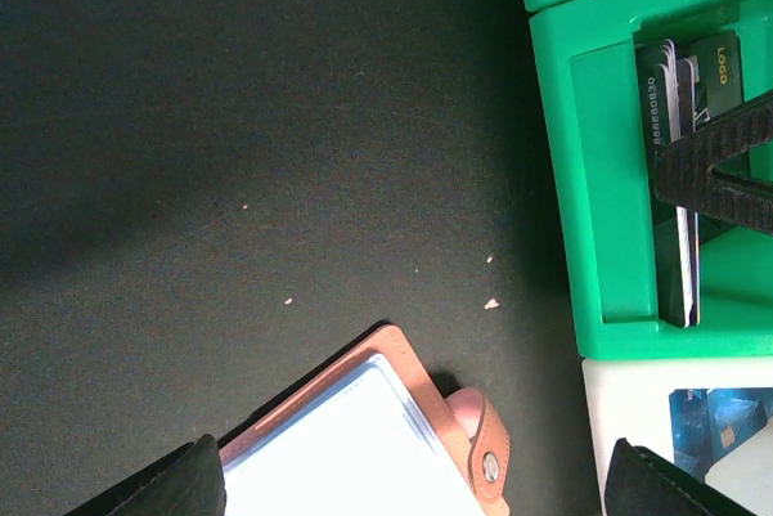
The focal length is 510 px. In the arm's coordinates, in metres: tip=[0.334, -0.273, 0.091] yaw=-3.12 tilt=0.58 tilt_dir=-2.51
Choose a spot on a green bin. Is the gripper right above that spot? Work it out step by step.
Green bin: at (762, 295)
Going straight down, the gripper lands at: (300, 368)
Error right in the picture: about 0.148 m
Error up in the picture: about 0.023 m
Picture right, in the arm's axes = (cos(yaw), sin(yaw)) = (cos(-3.12), sin(-3.12)) = (-1.000, -0.022)
Picture up, in the arm's axes = (-sin(yaw), cos(yaw)) = (0.022, -1.000)
Move = error right * picture right + error up * picture up = 0.148 * (-1.000, -0.022) + 0.023 * (0.022, -1.000) = (-0.147, -0.026) m
Goal = tip + move = (0.334, -0.273) + (-0.147, -0.026) = (0.187, -0.299) m
Length of the move = sqrt((-0.147)^2 + (-0.026)^2) = 0.149 m
Lined up (within 0.02 m)? 0.149 >= 0.02, so no
